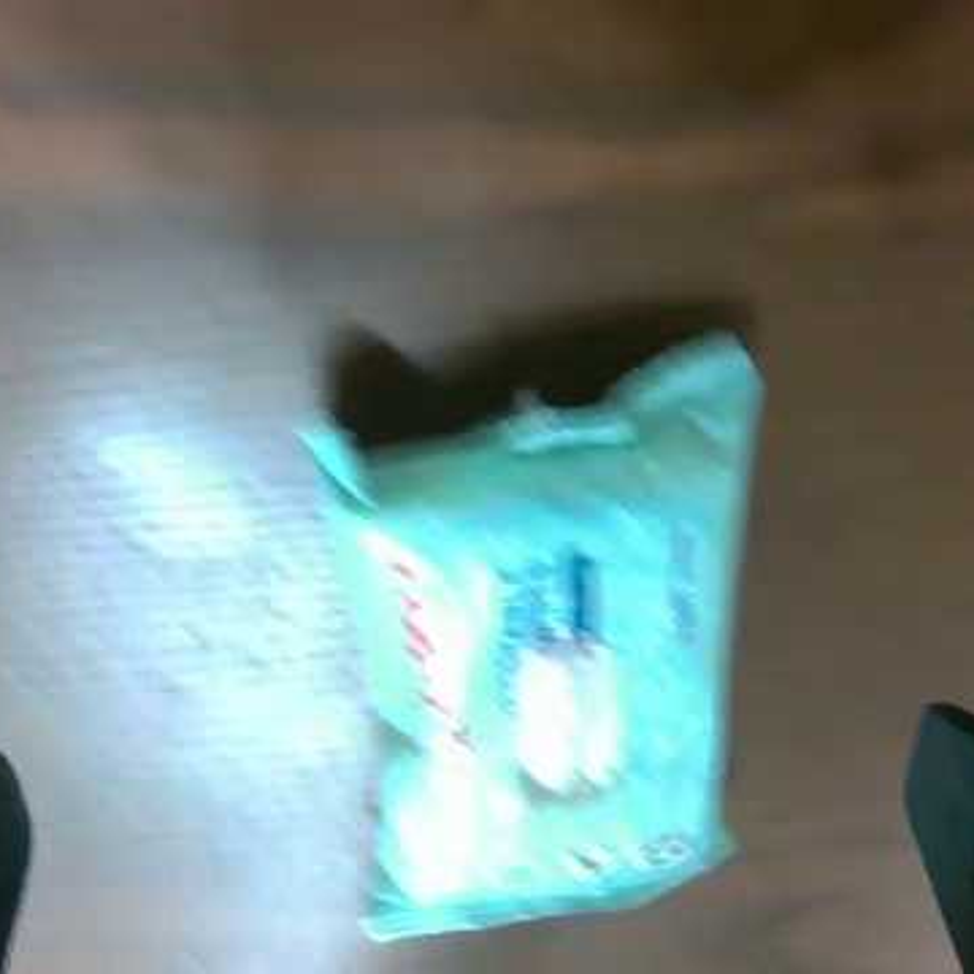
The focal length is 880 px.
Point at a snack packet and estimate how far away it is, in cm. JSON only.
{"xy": [537, 537], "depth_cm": 14.6}
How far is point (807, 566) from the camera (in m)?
0.188
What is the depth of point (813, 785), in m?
0.219
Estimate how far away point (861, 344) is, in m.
0.165
